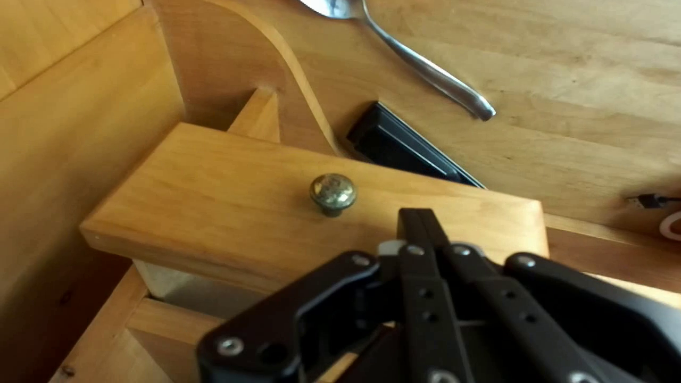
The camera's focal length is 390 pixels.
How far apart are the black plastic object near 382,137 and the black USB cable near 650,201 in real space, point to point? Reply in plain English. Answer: About 26.1 cm.
